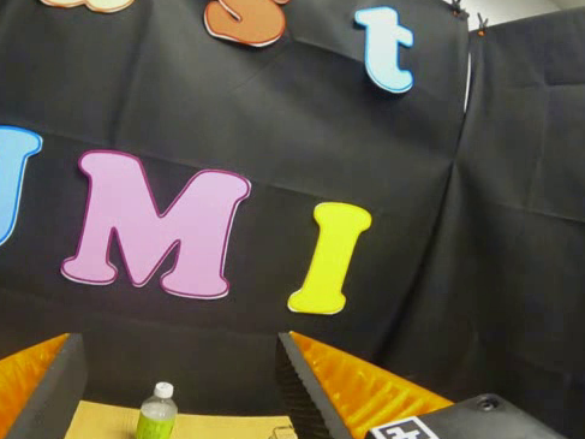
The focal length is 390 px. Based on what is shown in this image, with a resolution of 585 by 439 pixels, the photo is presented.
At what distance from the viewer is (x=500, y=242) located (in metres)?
0.925

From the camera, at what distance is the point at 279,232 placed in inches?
33.76

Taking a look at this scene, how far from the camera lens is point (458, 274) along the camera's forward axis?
3.270ft

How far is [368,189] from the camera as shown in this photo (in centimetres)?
94.0

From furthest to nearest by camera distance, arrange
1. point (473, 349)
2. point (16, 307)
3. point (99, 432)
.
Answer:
1. point (473, 349)
2. point (16, 307)
3. point (99, 432)

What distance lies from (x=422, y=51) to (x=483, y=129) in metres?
0.300

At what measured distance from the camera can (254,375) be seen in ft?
2.897

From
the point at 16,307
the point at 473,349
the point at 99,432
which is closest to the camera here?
the point at 99,432

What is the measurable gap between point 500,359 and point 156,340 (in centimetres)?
83.9

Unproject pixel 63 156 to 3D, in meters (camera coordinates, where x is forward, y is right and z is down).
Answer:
(0.662, -0.441, -0.136)

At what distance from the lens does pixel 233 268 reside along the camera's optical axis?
0.827 meters

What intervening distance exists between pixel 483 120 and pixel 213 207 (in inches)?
31.82

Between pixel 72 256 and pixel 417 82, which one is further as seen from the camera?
pixel 417 82

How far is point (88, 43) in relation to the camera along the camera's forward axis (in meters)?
0.651

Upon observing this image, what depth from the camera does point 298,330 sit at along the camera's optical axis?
2.997ft

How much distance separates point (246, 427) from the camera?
0.765 m

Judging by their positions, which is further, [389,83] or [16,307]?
[389,83]

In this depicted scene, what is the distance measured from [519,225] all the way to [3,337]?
124.9 centimetres

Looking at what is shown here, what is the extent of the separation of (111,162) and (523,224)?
0.981 m

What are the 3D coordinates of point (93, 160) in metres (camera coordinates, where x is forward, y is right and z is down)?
(0.684, -0.383, -0.129)

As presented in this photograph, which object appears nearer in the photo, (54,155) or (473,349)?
(54,155)

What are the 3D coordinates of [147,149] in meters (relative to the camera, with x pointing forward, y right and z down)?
(0.727, -0.284, -0.158)

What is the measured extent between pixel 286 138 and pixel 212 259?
335mm
